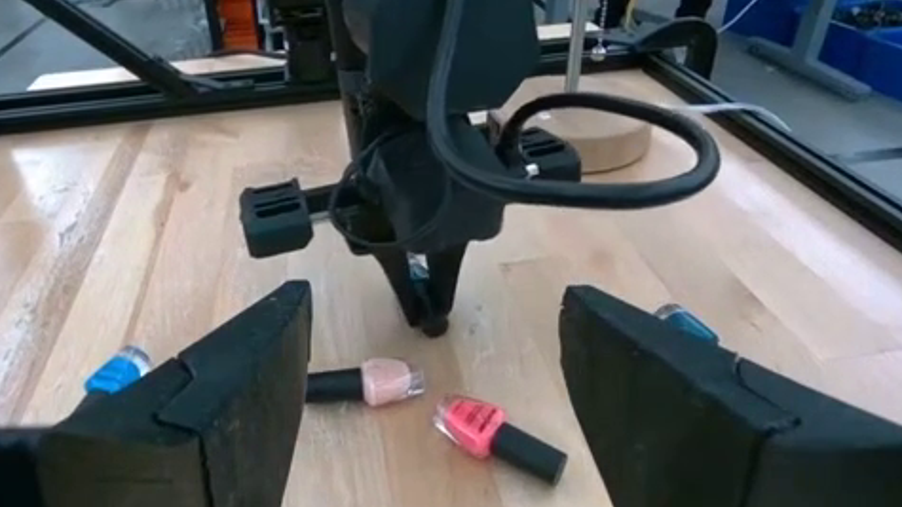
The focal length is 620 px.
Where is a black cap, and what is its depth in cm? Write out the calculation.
Pixel: (517, 447)
Opposite edges: (494, 436), (562, 470)
Size in the image = √((562 − 494)² + (470 − 436)²) = 76 px
Physical size ≈ 3.2 cm
Distance from the camera = focal length × physical size ÷ size in the image = 620 × 3.2 ÷ 76 = 26.1 cm
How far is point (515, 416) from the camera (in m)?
0.303
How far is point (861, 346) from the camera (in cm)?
32.7
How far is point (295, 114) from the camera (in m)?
0.638
